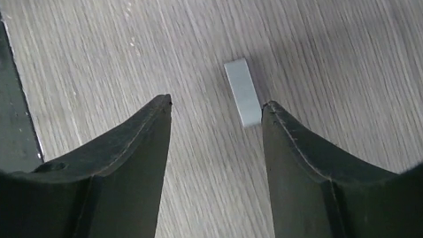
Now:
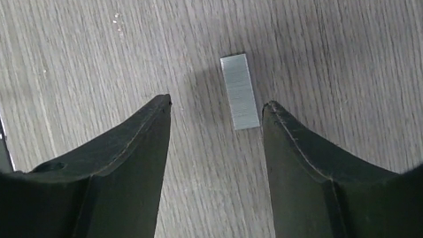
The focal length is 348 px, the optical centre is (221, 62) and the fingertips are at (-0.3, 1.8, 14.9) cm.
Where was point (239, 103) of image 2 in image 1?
[245, 102]
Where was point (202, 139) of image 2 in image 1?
[215, 138]
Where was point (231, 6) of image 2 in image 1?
[229, 20]
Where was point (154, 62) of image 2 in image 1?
[168, 75]
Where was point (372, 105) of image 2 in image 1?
[360, 93]
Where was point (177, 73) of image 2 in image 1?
[188, 83]
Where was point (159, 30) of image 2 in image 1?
[170, 47]
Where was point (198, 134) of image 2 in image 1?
[212, 134]
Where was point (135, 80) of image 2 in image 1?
[153, 93]
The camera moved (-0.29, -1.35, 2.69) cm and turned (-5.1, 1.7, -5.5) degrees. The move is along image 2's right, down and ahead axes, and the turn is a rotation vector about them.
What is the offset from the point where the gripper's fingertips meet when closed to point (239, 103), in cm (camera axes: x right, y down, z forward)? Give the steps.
Match in image 1: (245, 102)
Lens distortion: small
Corrected for the turn = (245, 102) rotated by (5.1, -1.7, 5.5) degrees = (232, 72)
Disparity in y = 72 − 103 = -31 px
Pixels from centre = 72 − 62 = 10 px
Depth = (focal length × move down − pixels from centre × move ahead) / disparity = (348 × (-1.35) − 10 × 2.69) / (-31) = (-469.8 − 26.9) / (-31) = -496.7 / (-31) = 16.0 cm
Right of the camera = (x − centre x) × depth / focal length = (239 − 221) × 16.0 / 348 = 0.8 cm
Down from the camera = (y − centre y) × depth / focal length = (103 − 62) × 16.0 / 348 = 1.9 cm
From the fingertips = (right, down, depth) − fingertips = (0.8, 1.9, 16.0) − (-0.3, 1.8, 14.9) = (1.1, 0.1, 1.1) cm
Is that point where the fingertips would close? maybe
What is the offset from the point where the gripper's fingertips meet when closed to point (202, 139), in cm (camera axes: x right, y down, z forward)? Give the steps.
Match in image 1: (215, 138)
Lens distortion: small
Corrected for the turn = (215, 138) rotated by (5.1, -1.7, 5.5) degrees = (199, 105)
Disparity in y = 105 − 139 = -34 px
Pixels from centre = 105 − 62 = 43 px
Depth = (focal length × move down − pixels from centre × move ahead) / disparity = (348 × (-1.35) − 43 × 2.69) / (-34) = (-469.8 − 115.67) / (-34) = -585.47 / (-34) = 17.2 cm
Right of the camera = (x − centre x) × depth / focal length = (202 − 221) × 17.2 / 348 = -0.9 cm
Down from the camera = (y − centre y) × depth / focal length = (139 − 62) × 17.2 / 348 = 3.8 cm
From the fingertips = (right, down, depth) − fingertips = (-0.9, 3.8, 17.2) − (-0.3, 1.8, 14.9) = (-0.6, 2.0, 2.3) cm
Is that point where the fingertips would close? no
